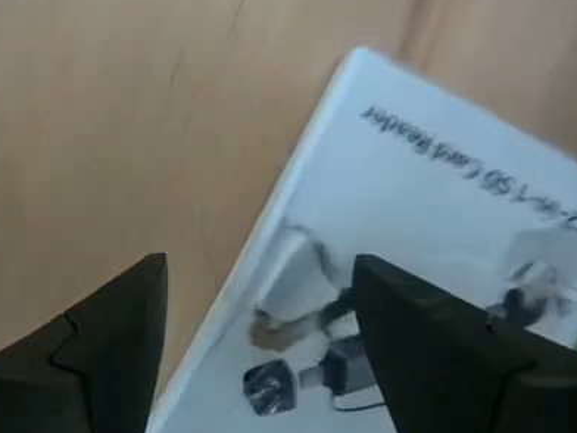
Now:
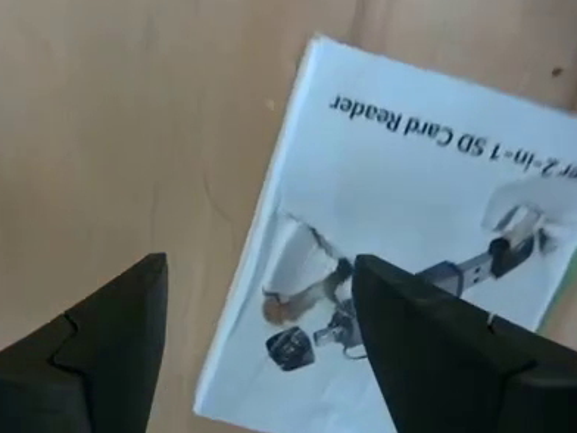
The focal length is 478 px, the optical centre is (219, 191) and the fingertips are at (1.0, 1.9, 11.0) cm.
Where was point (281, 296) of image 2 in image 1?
[272, 320]
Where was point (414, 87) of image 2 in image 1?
[448, 114]
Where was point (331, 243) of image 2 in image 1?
[337, 267]
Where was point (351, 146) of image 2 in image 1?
[376, 162]
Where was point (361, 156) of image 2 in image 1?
[385, 176]
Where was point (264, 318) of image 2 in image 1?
[249, 341]
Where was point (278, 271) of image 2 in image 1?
[274, 289]
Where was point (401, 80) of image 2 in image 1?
[436, 103]
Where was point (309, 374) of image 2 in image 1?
[288, 421]
